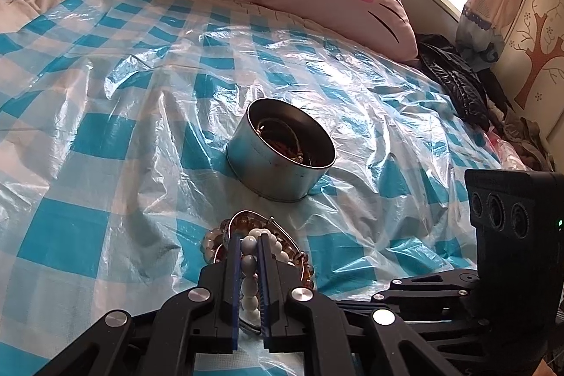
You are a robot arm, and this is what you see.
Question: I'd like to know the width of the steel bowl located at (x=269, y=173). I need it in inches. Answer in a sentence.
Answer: The true width of the steel bowl located at (x=269, y=173) is 3 in.

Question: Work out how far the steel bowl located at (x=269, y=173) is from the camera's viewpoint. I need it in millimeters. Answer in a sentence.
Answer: The steel bowl located at (x=269, y=173) is at a depth of 229 mm.

